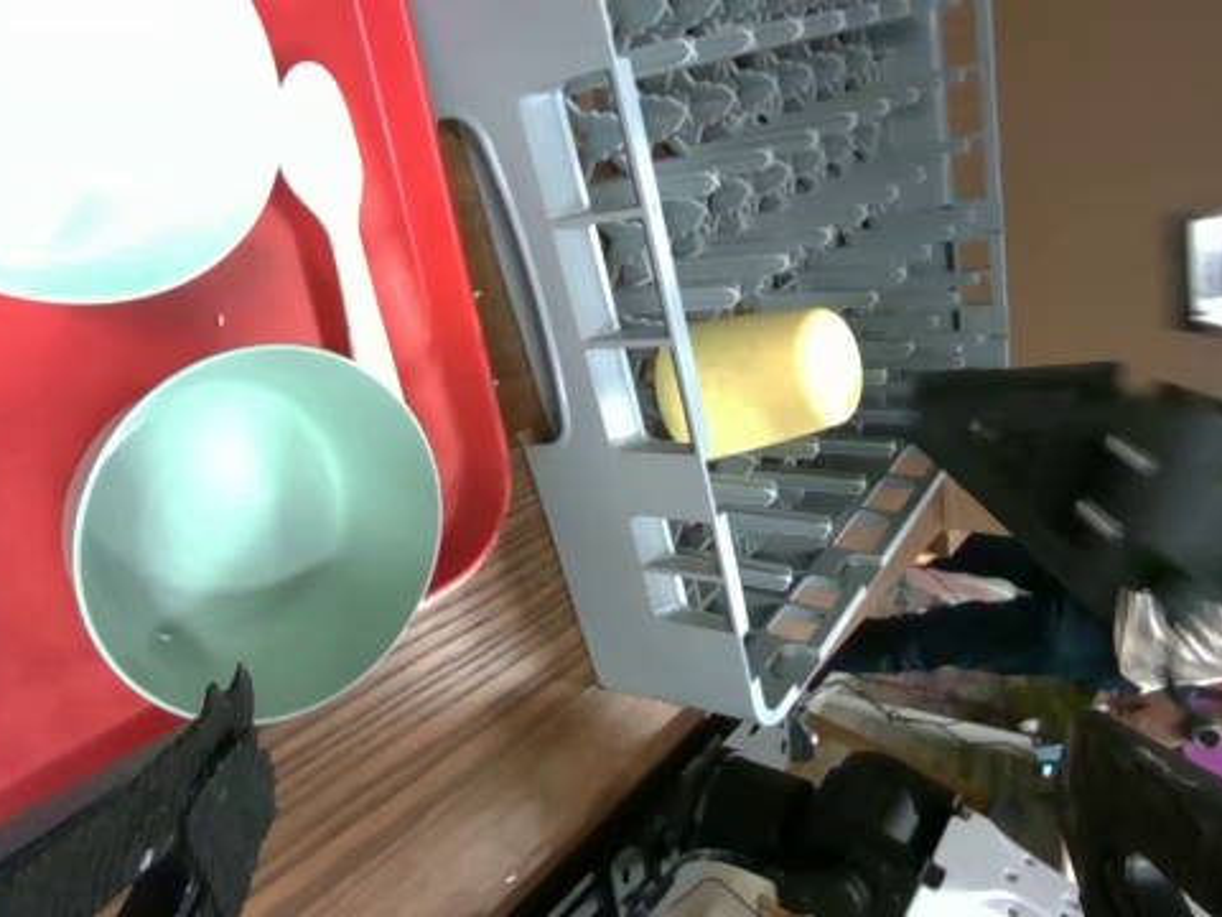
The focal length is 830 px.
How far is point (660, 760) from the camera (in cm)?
51.1
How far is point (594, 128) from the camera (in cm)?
31.5
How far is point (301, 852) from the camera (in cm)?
32.0
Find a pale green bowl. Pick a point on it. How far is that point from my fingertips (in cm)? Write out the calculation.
Where the fingertips would meet: pixel (655, 753), depth ~ 9.5 cm
Pale green bowl: pixel (250, 526), depth ~ 29.3 cm
Forward = object depth - fingertip depth = 29.3 - 9.5 = 19.8 cm
Right of the fingertips ~ -14.6 cm
Down from the fingertips ~ -1.1 cm
Straight-line distance = sqrt(forward**2 + right**2 + down**2) = sqrt(19.8**2 + (-14.6)**2 + (-1.1)**2) = 24.6 cm
